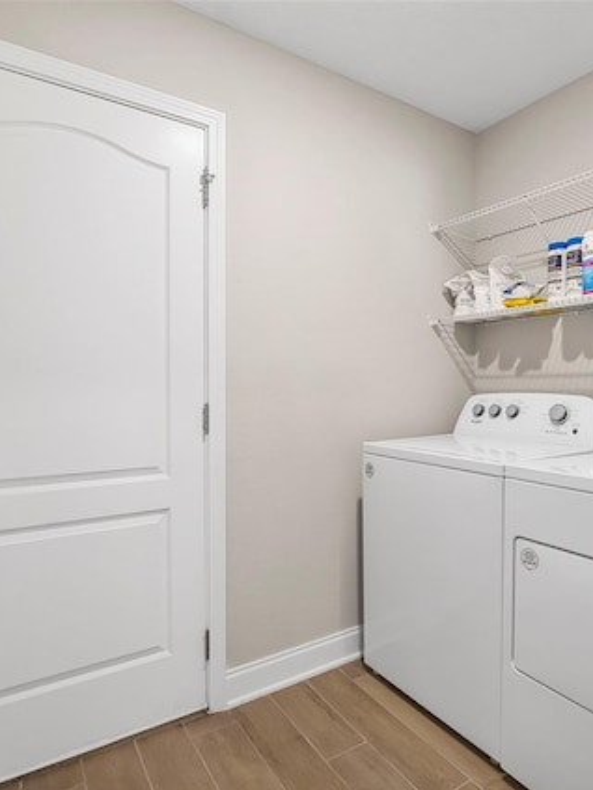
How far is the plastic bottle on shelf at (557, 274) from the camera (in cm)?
194.1
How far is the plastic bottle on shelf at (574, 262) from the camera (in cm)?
185.9
